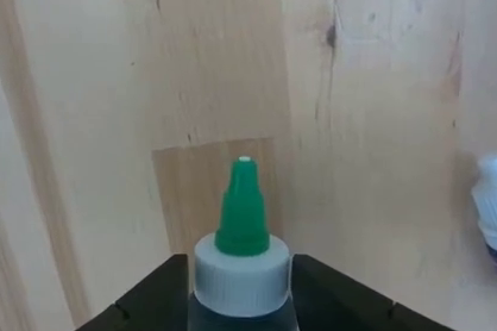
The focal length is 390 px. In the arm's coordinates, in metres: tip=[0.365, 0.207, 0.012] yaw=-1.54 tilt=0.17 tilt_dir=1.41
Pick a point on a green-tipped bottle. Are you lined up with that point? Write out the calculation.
Green-tipped bottle: at (240, 282)
Where the gripper would land: (240, 268)
Gap right in the image ≈ 0.000 m
Gap up in the image ≈ 0.003 m
Image right, in the arm's axes = (cos(yaw), sin(yaw)) = (cos(-1.54), sin(-1.54)) = (0.031, -1.000)
Image up, in the arm's axes = (-sin(yaw), cos(yaw)) = (1.000, 0.031)
Move = gap right × image right + gap up × image up = 0.000 × (0.031, -1.000) + 0.003 × (1.000, 0.031) = (0.003, 0.000) m
New position = tip + move = (0.365, 0.207) + (0.003, 0.000) = (0.368, 0.207) m
Length of the move = √(0.003² + 0.000²) = 0.003 m
Lined up (within 0.02 m)? 0.003 < 0.02, so yes
